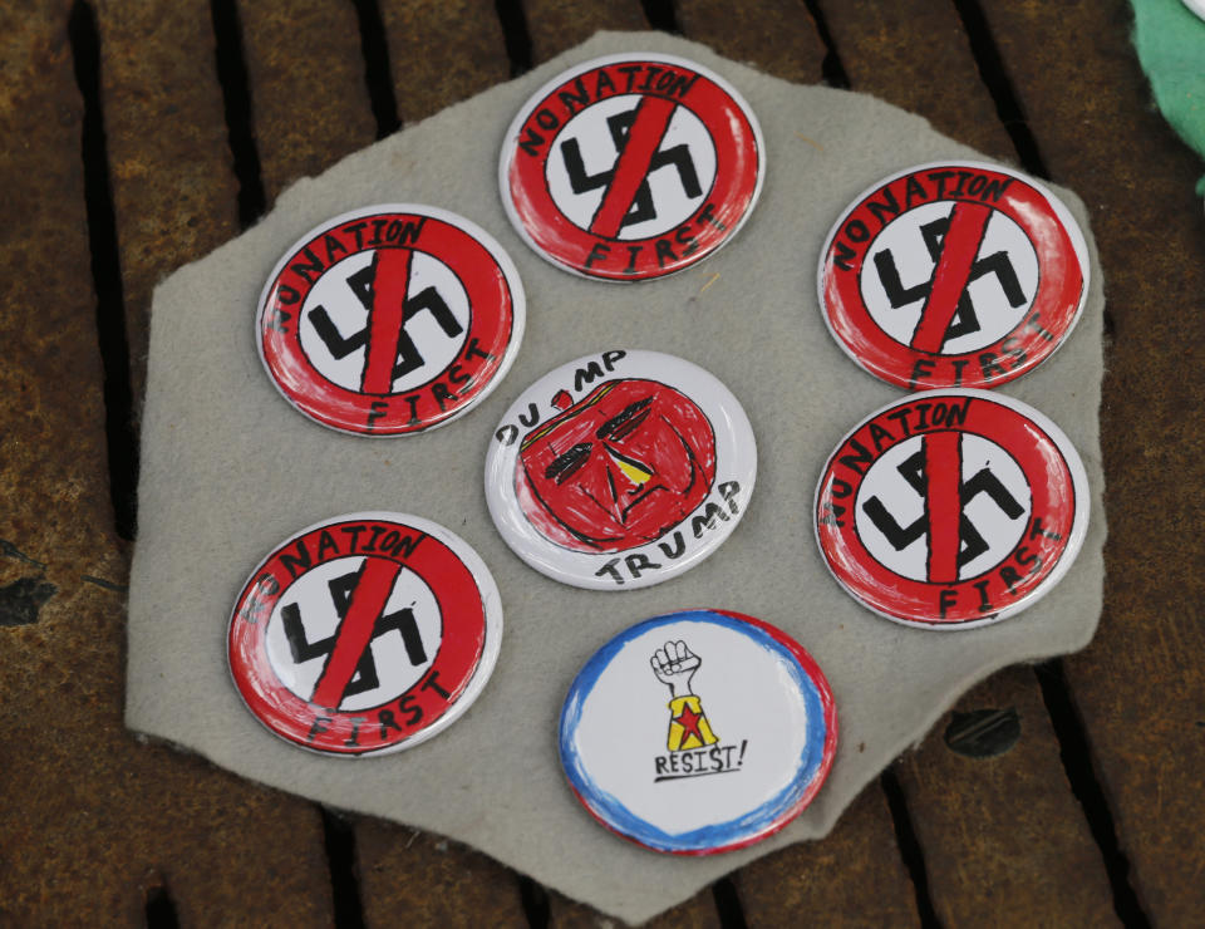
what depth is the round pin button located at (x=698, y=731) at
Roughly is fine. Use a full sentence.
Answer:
The round pin button located at (x=698, y=731) has a depth from the camera of 15 inches.
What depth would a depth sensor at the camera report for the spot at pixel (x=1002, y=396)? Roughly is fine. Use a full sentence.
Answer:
The z-distance from the camera to the spot at pixel (x=1002, y=396) is 16 inches.
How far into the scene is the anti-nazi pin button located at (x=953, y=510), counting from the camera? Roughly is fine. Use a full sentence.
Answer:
The image puts the anti-nazi pin button located at (x=953, y=510) at a depth of 15 inches.
